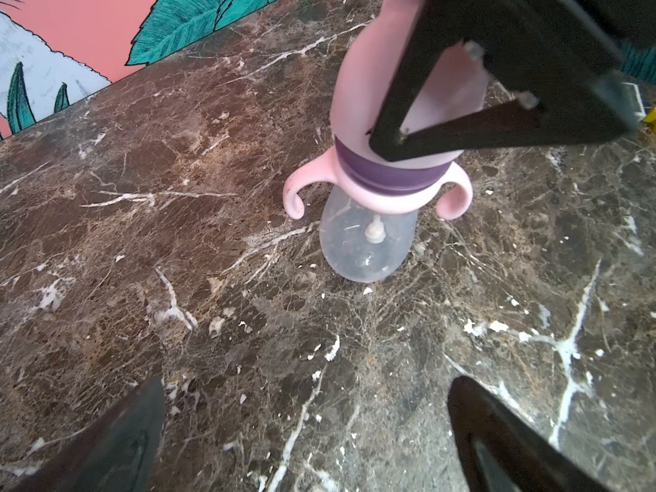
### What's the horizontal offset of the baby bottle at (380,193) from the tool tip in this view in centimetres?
right: 4.2

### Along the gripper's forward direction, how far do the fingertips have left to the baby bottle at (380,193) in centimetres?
8.7

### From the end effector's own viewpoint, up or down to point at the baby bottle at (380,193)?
up

